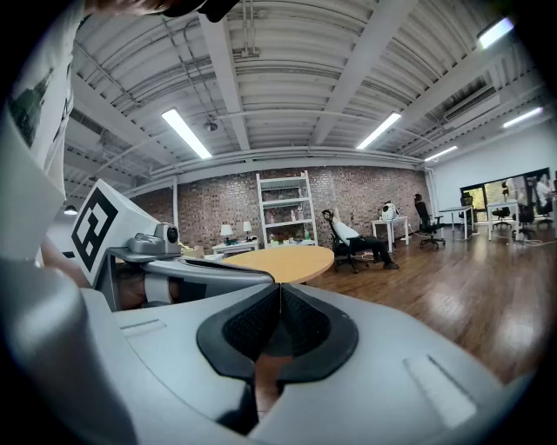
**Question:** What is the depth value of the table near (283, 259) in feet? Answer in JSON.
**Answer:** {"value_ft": 3.2}

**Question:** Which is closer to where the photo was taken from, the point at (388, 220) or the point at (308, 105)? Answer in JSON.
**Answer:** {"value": "point at (308, 105)"}

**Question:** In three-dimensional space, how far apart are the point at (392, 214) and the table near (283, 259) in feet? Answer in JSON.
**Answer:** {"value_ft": 10.1}

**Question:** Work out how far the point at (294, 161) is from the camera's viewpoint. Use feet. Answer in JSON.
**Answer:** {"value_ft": 10.1}

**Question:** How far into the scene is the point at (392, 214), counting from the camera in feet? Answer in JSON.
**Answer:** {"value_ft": 8.3}

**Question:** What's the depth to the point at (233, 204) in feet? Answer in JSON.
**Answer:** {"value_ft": 9.6}

